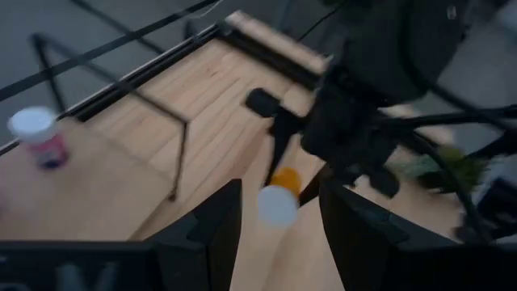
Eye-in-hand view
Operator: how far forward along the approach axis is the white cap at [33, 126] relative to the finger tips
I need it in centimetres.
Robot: Roughly 17.5 centimetres.
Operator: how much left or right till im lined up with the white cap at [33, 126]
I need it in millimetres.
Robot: Left 258 millimetres.
